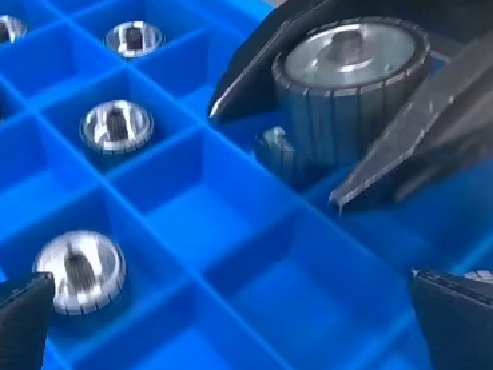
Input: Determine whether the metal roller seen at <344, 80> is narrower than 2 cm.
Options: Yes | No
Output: No
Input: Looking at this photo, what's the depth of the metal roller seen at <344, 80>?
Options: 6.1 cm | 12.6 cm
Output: 12.6 cm
